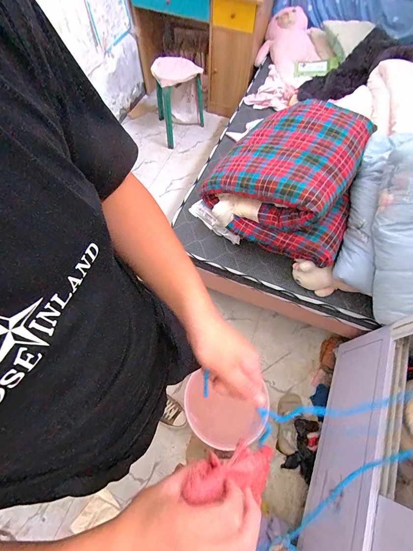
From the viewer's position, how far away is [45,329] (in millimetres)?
227

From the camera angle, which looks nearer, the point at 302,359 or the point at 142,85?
the point at 302,359

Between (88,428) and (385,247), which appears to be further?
(385,247)

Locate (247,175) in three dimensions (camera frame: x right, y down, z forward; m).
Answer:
(0.150, -0.363, 1.007)

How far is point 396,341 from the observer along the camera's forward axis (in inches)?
35.43

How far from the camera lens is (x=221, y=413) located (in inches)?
44.55

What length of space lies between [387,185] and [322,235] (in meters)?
0.25

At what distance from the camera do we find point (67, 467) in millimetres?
344

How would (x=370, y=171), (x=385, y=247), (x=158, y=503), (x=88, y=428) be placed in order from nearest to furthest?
(x=158, y=503) < (x=88, y=428) < (x=385, y=247) < (x=370, y=171)

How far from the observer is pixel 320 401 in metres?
1.24

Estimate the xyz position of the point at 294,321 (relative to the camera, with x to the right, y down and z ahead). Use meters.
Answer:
(0.462, 0.242, 1.455)

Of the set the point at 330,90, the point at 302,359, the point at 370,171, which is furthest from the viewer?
the point at 330,90

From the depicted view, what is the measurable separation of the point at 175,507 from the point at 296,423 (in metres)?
1.14

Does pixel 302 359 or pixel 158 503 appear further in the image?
pixel 302 359

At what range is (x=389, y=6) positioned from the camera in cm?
156.3

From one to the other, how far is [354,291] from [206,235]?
64.9 centimetres

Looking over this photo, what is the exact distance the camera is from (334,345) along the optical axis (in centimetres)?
136.0

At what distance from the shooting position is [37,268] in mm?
338

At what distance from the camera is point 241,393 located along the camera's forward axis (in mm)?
334

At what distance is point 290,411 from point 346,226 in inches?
32.91

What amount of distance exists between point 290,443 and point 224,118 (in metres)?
2.12

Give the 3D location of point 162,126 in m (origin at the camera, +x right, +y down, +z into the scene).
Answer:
(-0.321, -1.078, 1.994)

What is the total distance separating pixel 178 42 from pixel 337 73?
1.21 m
